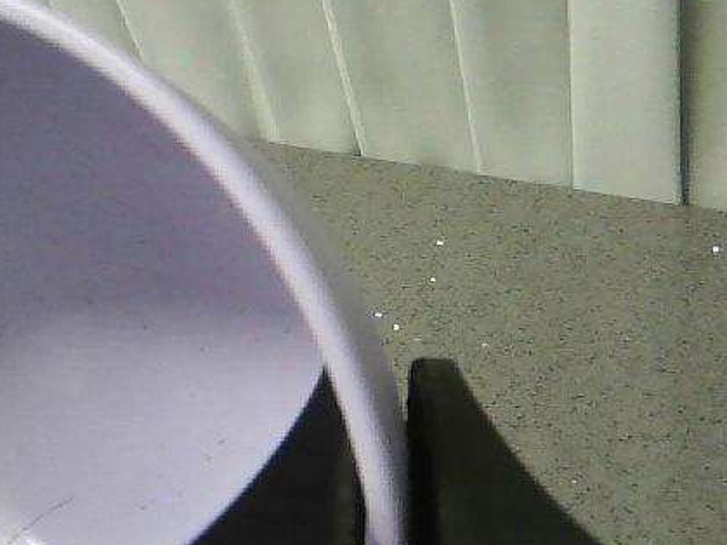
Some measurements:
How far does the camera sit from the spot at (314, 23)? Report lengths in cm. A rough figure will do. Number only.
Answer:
79
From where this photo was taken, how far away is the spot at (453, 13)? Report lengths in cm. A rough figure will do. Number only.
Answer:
68
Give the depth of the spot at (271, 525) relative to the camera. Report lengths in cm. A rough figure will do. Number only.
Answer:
8
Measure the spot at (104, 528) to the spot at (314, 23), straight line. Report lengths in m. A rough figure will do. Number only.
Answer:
0.68
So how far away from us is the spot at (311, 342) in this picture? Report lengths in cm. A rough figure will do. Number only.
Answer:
14
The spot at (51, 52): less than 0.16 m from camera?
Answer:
yes
